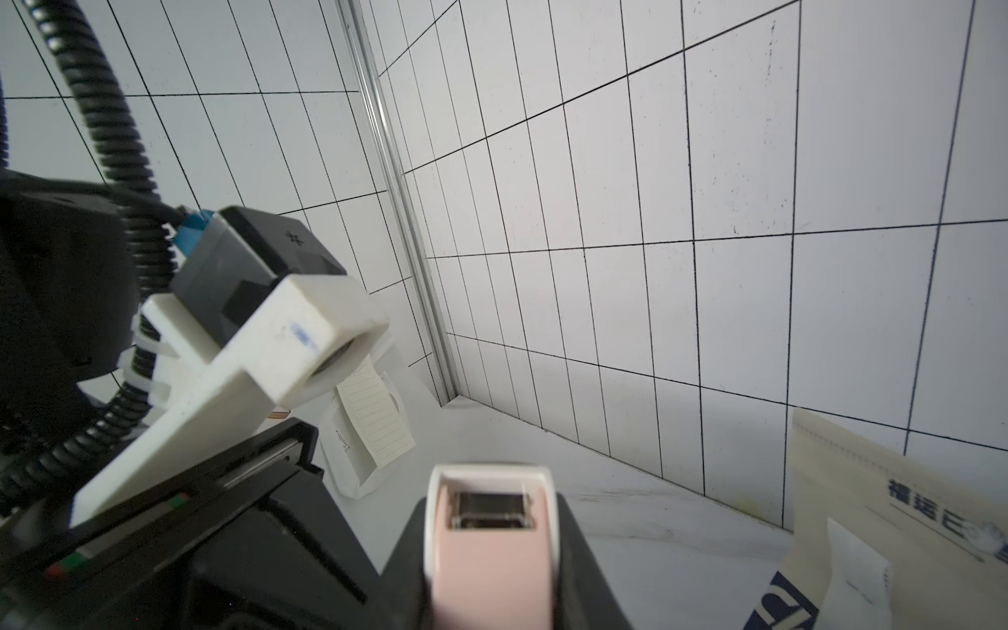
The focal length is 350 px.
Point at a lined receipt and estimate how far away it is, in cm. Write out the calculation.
Pixel: (379, 425)
Edge pixels: (351, 424), (392, 402)
Size in pixels = √((392 - 351)² + (424 - 402)²) = 47 px
Physical size ≈ 5.9 cm
Depth = focal length × physical size / size in pixels = 350 × 5.9 / 47 = 43.9 cm
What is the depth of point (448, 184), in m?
0.60
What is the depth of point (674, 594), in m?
0.34
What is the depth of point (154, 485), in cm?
10.7
